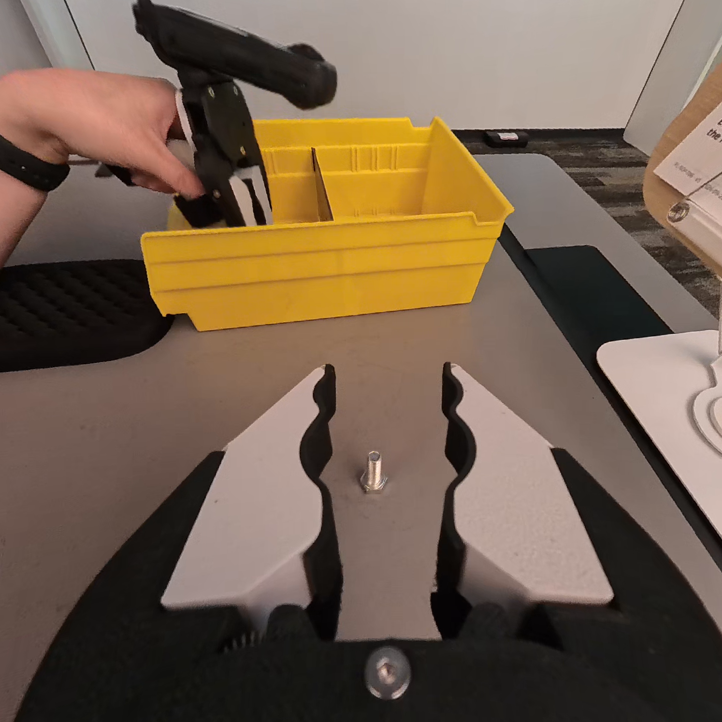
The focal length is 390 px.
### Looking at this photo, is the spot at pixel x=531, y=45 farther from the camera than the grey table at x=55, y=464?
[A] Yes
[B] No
[A]

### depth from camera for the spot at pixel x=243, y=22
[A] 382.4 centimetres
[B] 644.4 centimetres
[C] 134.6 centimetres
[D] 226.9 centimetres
[D]

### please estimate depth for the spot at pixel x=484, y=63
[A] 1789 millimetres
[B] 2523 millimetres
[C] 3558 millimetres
[B]

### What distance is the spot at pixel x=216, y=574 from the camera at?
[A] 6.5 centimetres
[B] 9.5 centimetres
[A]

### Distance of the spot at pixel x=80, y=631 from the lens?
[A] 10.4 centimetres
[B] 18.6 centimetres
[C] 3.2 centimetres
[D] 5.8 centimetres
[D]

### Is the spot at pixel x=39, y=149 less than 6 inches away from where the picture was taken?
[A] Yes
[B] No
[B]

